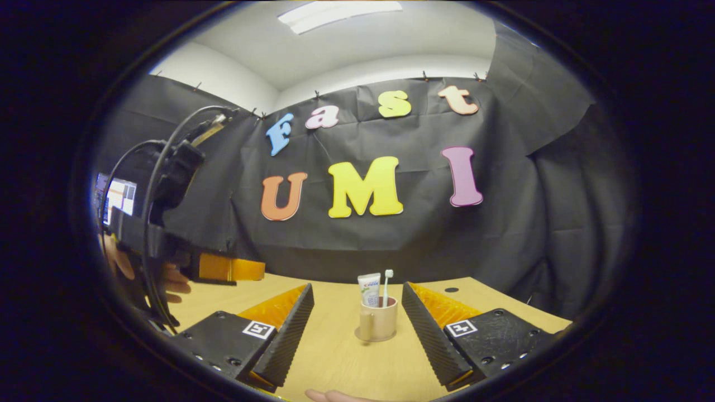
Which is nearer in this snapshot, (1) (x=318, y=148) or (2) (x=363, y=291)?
(2) (x=363, y=291)

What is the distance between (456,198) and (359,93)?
1010 mm

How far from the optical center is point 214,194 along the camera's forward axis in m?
0.973

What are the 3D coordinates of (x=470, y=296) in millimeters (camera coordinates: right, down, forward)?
(357, 328, 421)

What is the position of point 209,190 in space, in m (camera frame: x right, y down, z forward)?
(-1.074, -0.131, 0.938)

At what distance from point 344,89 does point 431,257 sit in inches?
53.46

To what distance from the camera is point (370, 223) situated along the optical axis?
2.616 feet

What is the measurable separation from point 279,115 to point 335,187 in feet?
3.392

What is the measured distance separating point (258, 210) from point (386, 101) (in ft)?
3.707

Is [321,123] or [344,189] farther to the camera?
[321,123]

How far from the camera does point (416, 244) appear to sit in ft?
2.292

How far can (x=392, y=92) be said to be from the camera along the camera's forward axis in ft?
3.084

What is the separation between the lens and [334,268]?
78.1cm

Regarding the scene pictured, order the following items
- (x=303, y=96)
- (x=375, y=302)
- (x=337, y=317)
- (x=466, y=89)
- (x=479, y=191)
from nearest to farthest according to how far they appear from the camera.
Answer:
(x=375, y=302)
(x=337, y=317)
(x=479, y=191)
(x=466, y=89)
(x=303, y=96)

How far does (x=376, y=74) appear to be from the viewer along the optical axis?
147.9cm

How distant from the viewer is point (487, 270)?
1.848 ft

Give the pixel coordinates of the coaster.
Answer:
(375,337)

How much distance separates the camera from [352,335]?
302mm
